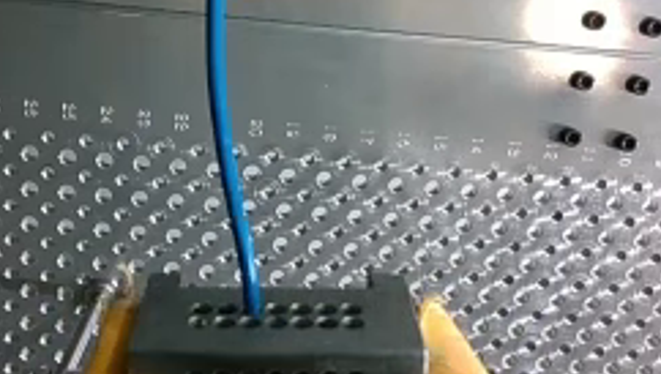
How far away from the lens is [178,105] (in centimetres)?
43.2

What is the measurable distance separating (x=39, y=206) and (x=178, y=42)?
119 mm

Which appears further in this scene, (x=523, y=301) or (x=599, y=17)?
(x=523, y=301)

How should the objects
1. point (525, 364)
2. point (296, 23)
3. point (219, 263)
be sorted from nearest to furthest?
point (296, 23) < point (219, 263) < point (525, 364)

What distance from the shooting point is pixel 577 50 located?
1.455 ft

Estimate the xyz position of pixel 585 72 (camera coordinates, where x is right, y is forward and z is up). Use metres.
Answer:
(0.132, 0.445, 0.059)

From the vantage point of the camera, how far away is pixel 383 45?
0.432 meters

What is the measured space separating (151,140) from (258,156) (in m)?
0.058

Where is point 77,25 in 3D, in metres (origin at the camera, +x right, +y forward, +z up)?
(-0.129, 0.416, 0.083)

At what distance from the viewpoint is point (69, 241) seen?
44.6 centimetres

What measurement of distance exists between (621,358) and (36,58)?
371 millimetres

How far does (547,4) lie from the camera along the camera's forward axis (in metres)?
0.434

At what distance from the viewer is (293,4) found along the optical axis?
0.423 m

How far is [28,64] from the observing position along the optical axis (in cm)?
41.9

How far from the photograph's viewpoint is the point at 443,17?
0.431 meters

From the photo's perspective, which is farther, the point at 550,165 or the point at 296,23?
the point at 550,165

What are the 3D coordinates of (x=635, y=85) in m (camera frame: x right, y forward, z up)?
(0.157, 0.446, 0.052)

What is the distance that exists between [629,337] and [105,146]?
1.045 feet

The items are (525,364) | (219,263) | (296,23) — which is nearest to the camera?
(296,23)

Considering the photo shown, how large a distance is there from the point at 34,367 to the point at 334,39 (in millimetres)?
255

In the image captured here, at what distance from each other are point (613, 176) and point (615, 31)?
0.078m

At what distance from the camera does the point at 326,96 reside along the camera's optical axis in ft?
1.434
